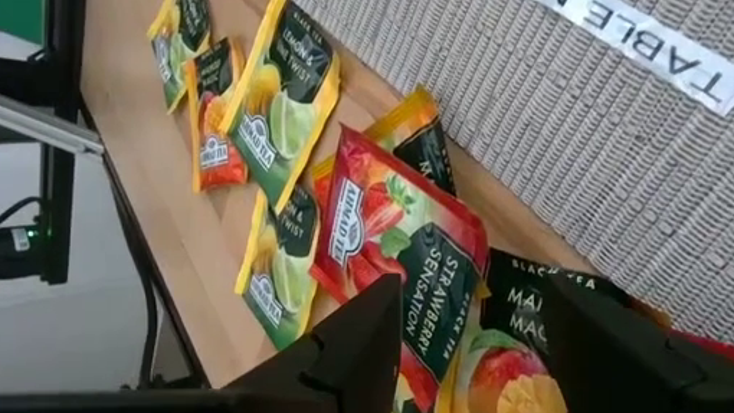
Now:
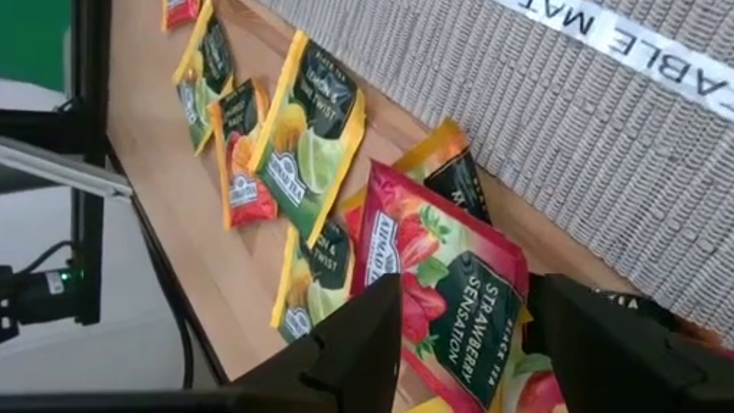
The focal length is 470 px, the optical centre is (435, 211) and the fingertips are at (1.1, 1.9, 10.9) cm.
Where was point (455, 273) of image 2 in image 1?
[417, 244]
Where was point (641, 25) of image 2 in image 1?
out of view
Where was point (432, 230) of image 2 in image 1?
[397, 200]
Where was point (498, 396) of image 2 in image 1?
[452, 370]
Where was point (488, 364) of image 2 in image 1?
[444, 337]
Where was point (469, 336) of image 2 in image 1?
[428, 308]
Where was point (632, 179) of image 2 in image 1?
[598, 157]
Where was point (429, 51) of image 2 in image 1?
[407, 16]
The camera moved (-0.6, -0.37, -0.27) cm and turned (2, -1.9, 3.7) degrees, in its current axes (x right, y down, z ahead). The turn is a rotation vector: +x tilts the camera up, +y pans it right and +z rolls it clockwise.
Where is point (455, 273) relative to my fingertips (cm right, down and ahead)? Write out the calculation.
In image 1: (417, 244)
Lens distortion: small
Corrected for the turn = (417, 244) rotated by (-2, 1.9, -3.7) degrees = (435, 261)
Shift in x = 435 - 455 = -20 px
Pixels from centre = 435 - 435 = 0 px
Depth = (focal length × move right - pixels from centre × move ahead) / shift = (470 × (-0.6) - 0 × (-0.27)) / (-20) = (-282 - 0) / (-20) = -282 / (-20) = 14.1 cm
Right of the camera = (x - centre x) × depth / focal length = (455 - 435) × 14.1 / 470 = 0.6 cm
Down from the camera = (y - centre y) × depth / focal length = (273 - 211) × 14.1 / 470 = 1.9 cm
From the fingertips = (right, down, depth) - fingertips = (0.6, 1.9, 14.1) - (1.1, 1.9, 10.9) = (-0.5, 0.0, 3.2) cm
Between the fingers? no
